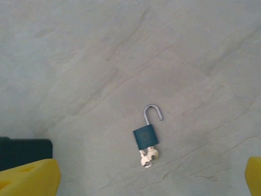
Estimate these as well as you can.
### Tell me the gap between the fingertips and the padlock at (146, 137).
13 centimetres

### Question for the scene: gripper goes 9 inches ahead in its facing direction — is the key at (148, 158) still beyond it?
no

